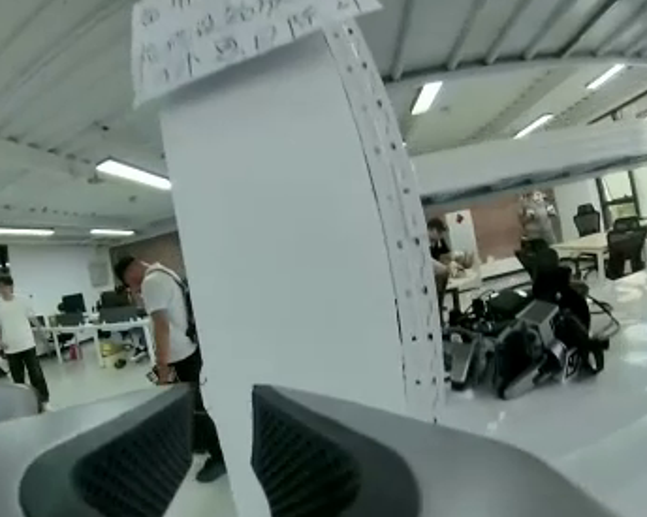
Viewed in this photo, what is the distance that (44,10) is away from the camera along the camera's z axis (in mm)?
684

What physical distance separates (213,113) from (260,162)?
86 mm

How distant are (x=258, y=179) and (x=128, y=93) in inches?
94.17

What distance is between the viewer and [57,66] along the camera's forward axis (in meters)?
1.07

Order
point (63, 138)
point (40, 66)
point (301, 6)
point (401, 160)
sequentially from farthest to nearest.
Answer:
point (63, 138) > point (40, 66) > point (401, 160) > point (301, 6)

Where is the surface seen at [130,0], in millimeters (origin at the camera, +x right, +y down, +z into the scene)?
(-939, -1470, 971)

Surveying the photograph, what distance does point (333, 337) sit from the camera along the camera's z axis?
0.29 metres

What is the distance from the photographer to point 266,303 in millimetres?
295

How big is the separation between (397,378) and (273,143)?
275mm

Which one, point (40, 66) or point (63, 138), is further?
point (63, 138)

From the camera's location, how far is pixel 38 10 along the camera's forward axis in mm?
661

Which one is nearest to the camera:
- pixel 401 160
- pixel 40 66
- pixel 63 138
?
pixel 401 160

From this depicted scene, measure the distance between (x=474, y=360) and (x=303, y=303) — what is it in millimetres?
440

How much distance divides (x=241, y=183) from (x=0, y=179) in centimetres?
398.3

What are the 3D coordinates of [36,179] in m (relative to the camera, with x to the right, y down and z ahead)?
(-3.426, -0.994, 2.208)

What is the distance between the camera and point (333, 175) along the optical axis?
284 millimetres

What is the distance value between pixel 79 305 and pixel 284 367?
5.40 meters

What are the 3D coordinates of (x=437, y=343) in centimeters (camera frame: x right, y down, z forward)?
(14.9, 10.7, 37.3)

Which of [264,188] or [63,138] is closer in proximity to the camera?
[264,188]

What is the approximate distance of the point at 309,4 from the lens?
25.5 centimetres

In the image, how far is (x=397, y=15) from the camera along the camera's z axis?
0.60 m

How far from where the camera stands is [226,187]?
0.29m

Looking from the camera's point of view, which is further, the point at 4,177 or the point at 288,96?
the point at 4,177
